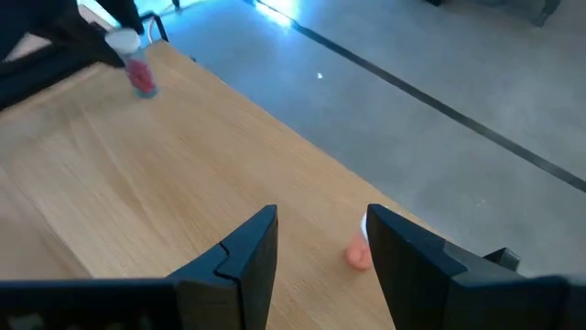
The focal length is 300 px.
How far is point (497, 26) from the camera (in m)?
2.186
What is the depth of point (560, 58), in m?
2.034
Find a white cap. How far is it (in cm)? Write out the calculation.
Location: (123, 39)
Opposite edges: (107, 43), (139, 39)
Size in the image = √((139 - 107)² + (43 - 39)²) = 32 px
Actual size ≈ 2.7 cm
Distance from the camera = focal length · actual size / size in the image = 300 · 2.7 / 32 = 25.3 cm
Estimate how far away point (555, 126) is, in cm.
168.9
